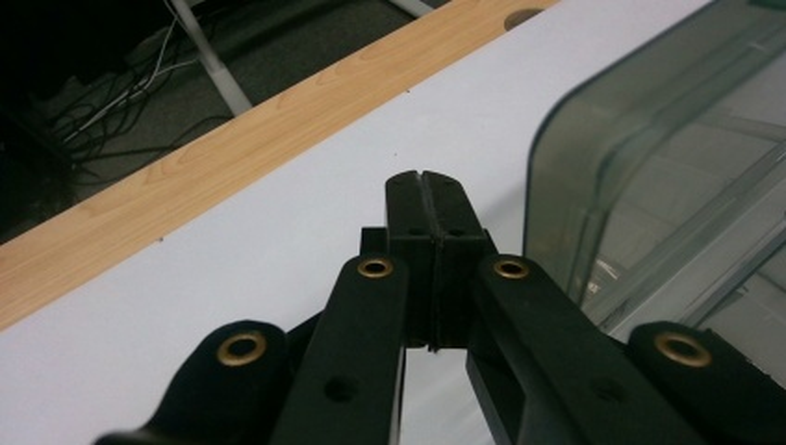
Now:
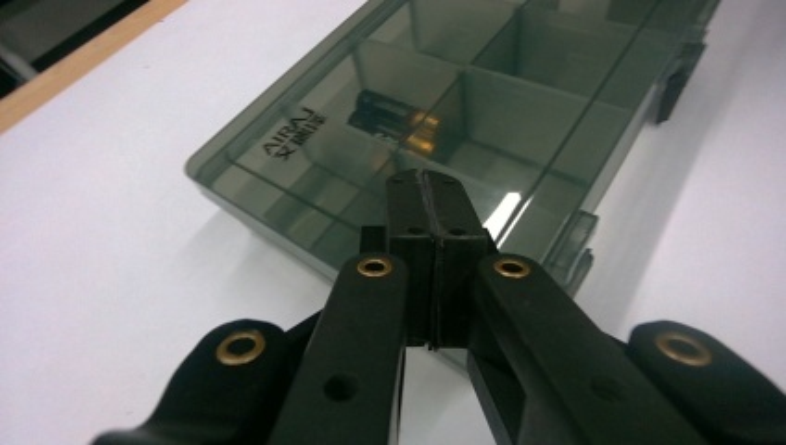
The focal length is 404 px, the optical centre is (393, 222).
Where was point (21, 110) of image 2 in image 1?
[244, 145]
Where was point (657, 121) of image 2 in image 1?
out of view
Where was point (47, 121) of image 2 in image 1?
[286, 190]
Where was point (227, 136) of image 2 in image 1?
hidden
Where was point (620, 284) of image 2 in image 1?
out of view
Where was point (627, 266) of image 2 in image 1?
out of view
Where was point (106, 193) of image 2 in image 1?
hidden
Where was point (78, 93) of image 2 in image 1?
[318, 163]
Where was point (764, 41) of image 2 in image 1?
out of view
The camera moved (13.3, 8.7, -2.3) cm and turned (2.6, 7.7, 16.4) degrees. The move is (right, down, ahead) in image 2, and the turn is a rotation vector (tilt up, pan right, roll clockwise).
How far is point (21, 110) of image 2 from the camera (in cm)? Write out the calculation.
In image 1: (244, 145)
Lens distortion: small
With the camera's turn undone = (244, 145) rotated by (-2.6, -7.7, -16.4) degrees = (166, 215)
Parallax in x = 166 - 21 = 145 px
Pixels from centre = 166 - 393 = -227 px
Depth = (focal length · move right - pixels from centre · move ahead) / parallax = (404 · 13.3 - (-227) · (-2.3)) / 145 = (5373.2 - 522.1) / 145 = 4851.1 / 145 = 33.5 cm
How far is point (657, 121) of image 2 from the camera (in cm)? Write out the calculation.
In image 1: out of view, so can't triangulate
Depth ≈ 18.1 cm
